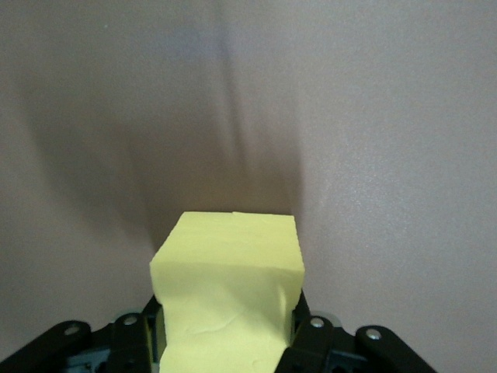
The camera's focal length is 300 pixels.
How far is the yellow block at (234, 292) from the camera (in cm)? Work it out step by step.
Physical span ~ 5.9 cm
Edges: (154, 292), (299, 292)
Span in the image = 299 - 154 = 145 px
Depth = focal length * physical span / span in the image = 300 * 5.9 / 145 = 12.2 cm
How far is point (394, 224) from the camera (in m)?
0.171
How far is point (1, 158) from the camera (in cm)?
18.0
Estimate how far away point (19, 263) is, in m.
0.200
